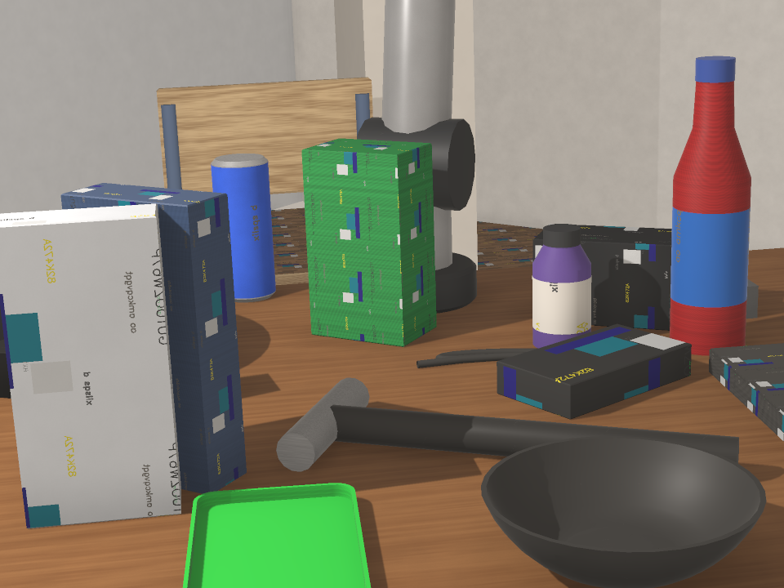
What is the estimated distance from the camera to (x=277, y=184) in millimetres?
2665

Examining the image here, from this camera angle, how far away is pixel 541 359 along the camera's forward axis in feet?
3.233

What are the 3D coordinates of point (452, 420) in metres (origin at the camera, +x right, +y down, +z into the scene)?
(0.039, 0.083, 0.878)

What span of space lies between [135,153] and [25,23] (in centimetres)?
67.2

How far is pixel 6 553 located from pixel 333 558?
0.625 ft

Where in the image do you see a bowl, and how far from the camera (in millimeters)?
(623, 508), 776 millimeters

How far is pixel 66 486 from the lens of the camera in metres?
0.794

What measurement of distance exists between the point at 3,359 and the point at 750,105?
385.8cm

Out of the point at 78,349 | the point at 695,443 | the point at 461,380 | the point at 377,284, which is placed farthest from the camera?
the point at 377,284

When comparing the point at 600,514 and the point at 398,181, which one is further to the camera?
the point at 398,181

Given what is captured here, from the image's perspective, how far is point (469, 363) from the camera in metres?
1.063

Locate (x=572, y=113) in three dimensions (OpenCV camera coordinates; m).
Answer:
(0.657, -0.660, 4.878)

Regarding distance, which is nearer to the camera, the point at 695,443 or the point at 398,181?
the point at 695,443

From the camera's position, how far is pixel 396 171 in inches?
42.14

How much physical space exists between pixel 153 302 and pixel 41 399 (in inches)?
3.44

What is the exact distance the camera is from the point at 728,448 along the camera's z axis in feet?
2.699

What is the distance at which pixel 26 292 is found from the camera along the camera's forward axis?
0.760 meters

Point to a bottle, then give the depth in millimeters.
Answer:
(710, 219), 1032 millimeters

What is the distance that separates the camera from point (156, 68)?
16.190 ft
